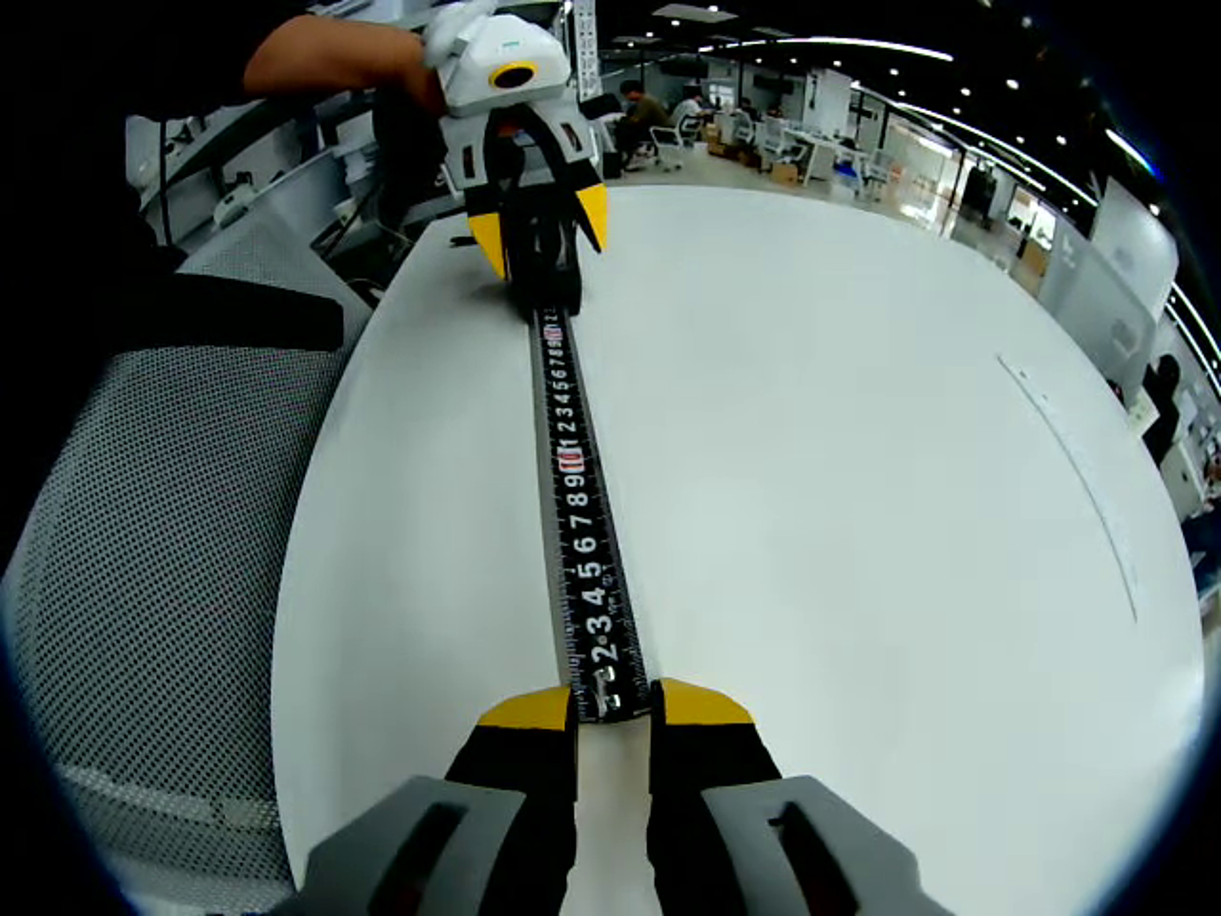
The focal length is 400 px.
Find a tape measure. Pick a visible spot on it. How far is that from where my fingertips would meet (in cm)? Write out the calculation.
Where the fingertips would meet: pixel (627, 668), depth ≈ 12.5 cm
Tape measure: pixel (607, 678), depth ≈ 11.9 cm
Ahead = object depth - fingertip depth = 11.9 - 12.5 = -0.6 cm
Right of the fingertips ≈ -0.7 cm
Down from the fingertips ≈ 0.0 cm
Straight-line distance = √(ahead² + right² + down²) = √((-0.6)² + (-0.7)² + 0.0²) = 0.9 cm
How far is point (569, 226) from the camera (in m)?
0.237
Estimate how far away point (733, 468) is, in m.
0.173
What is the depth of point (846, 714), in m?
0.113
